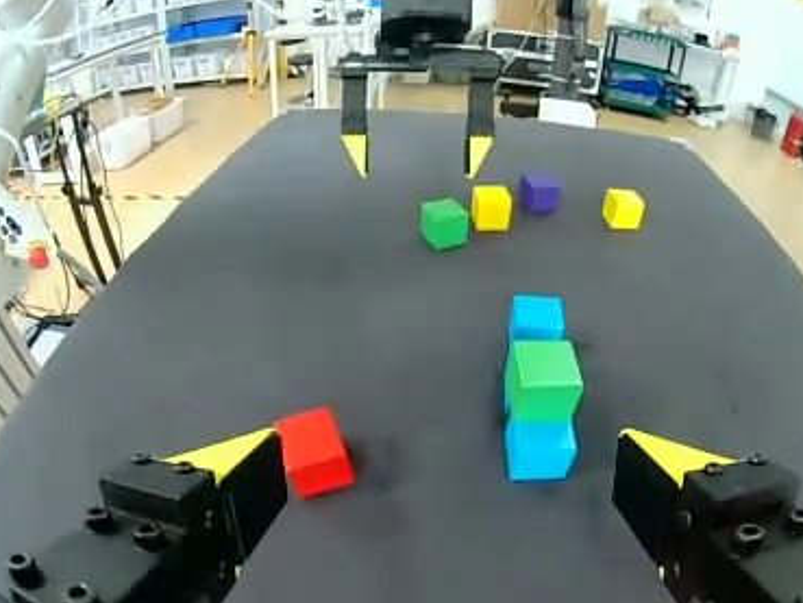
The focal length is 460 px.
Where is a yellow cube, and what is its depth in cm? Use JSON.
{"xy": [488, 199], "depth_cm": 40.7}
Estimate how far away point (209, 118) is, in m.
3.002
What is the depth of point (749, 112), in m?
4.092
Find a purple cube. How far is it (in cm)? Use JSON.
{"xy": [536, 183], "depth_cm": 44.4}
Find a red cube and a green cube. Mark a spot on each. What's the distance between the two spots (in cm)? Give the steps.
Red cube: pixel (314, 453), depth ≈ 19.2 cm
Green cube: pixel (542, 373), depth ≈ 20.7 cm
Difference in the image plane ≈ 11.1 cm
Depth difference = 20.7 - 19.2 = 1.5 cm
Distance = √(difference in the image plane² + depth difference²) = √(11.1² + 1.5²) = 11.2 cm
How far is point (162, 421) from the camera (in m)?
0.221
